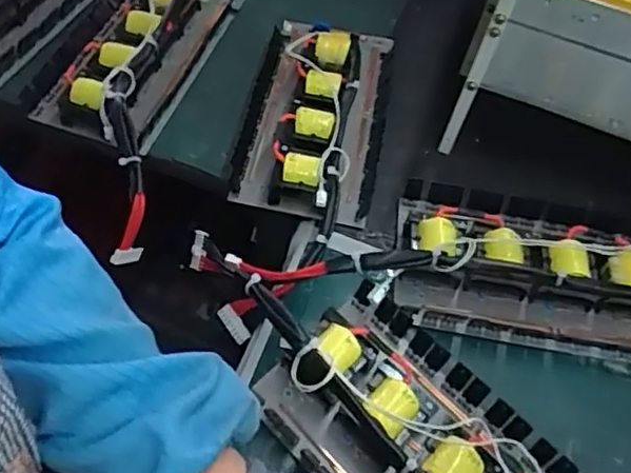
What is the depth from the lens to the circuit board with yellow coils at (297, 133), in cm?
68.6
